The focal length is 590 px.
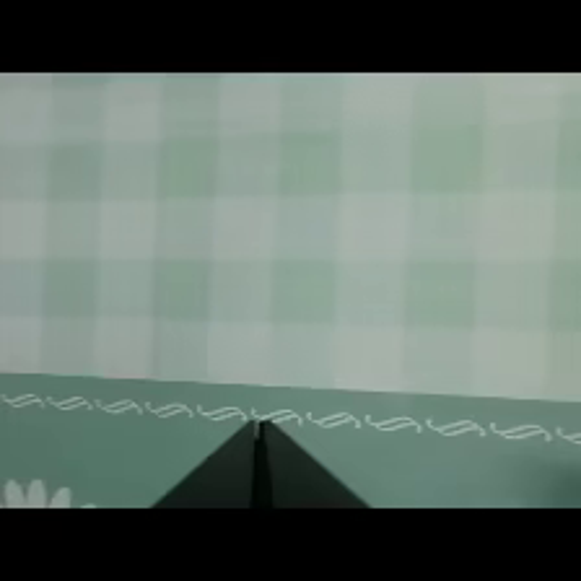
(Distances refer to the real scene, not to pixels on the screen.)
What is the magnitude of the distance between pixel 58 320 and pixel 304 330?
17.8 centimetres

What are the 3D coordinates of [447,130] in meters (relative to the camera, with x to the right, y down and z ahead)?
(0.119, -0.117, 0.363)

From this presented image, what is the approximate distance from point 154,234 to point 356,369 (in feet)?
0.538

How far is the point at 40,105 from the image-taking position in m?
0.429

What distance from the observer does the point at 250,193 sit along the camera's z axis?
39.1cm

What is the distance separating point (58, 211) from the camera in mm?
426

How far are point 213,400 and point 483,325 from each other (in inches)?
6.94

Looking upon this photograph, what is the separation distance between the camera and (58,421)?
0.423m

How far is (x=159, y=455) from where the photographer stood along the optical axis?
15.90 inches

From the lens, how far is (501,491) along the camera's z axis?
35.5 centimetres

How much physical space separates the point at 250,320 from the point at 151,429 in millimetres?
101

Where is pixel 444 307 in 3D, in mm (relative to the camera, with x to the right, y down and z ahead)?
(118, -9, 364)

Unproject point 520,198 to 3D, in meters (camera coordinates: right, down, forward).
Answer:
(0.159, -0.074, 0.353)

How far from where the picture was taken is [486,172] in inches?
14.08

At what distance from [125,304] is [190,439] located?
103mm

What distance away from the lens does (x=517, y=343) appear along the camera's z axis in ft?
1.163

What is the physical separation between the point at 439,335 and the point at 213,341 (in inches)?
5.66

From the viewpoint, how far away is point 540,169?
350mm
